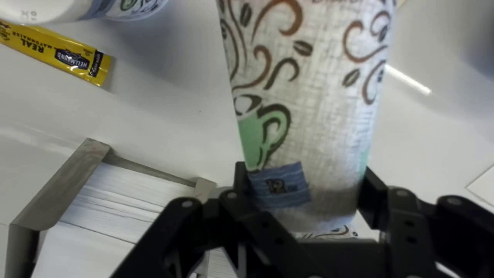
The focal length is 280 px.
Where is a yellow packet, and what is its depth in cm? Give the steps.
Position in the image: (43, 44)
Opposite edges: (46, 63), (59, 34)
Size in pixels = √((59 - 46)² + (63 - 34)²) = 32 px
Physical size ≈ 2.5 cm
Depth = focal length · physical size / size in pixels = 280 · 2.5 / 32 = 21.9 cm
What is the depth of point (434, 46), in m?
0.23
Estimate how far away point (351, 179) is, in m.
0.13
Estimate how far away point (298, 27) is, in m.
0.09
